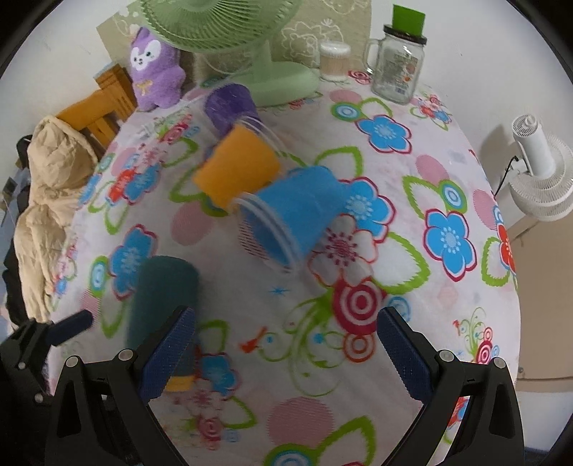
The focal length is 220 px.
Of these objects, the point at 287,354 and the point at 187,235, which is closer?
the point at 287,354

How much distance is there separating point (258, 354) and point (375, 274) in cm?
12.9

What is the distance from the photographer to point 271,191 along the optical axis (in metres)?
0.161

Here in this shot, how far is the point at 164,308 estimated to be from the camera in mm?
154

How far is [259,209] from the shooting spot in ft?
0.470

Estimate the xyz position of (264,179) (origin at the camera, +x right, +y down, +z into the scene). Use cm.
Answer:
(-2.0, -6.4, 20.8)

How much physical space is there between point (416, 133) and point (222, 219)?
0.307 metres

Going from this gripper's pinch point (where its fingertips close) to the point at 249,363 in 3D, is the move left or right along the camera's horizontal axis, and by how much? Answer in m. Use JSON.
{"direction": "left", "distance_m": 0.033}

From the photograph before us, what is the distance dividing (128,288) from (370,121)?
0.398m

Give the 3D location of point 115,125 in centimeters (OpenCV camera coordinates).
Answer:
(-53.2, -37.7, 46.2)

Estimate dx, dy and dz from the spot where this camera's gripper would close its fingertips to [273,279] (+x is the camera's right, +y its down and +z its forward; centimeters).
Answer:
(-1.1, -0.5, 7.1)

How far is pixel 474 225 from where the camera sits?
19.9 cm

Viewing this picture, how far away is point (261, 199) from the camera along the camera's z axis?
15.0cm

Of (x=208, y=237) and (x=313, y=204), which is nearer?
(x=313, y=204)

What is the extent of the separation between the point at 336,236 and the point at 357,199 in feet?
0.164

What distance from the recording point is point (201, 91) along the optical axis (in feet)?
1.187

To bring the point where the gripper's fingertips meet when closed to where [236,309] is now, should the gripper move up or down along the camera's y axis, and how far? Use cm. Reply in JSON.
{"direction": "down", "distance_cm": 2.2}

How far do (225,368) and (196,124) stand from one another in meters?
0.356

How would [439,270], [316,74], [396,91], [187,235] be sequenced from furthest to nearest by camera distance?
[316,74], [396,91], [187,235], [439,270]

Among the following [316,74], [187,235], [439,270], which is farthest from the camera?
[316,74]

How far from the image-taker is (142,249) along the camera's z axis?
8.95 inches

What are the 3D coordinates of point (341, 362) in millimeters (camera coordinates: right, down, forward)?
(49, 101, 167)

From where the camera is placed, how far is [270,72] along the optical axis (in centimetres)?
30.3

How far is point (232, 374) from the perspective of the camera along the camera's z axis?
0.559 ft

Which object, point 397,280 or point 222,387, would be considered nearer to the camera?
point 222,387

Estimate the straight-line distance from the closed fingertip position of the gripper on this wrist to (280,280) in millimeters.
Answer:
71

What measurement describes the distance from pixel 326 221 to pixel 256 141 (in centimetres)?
9.6
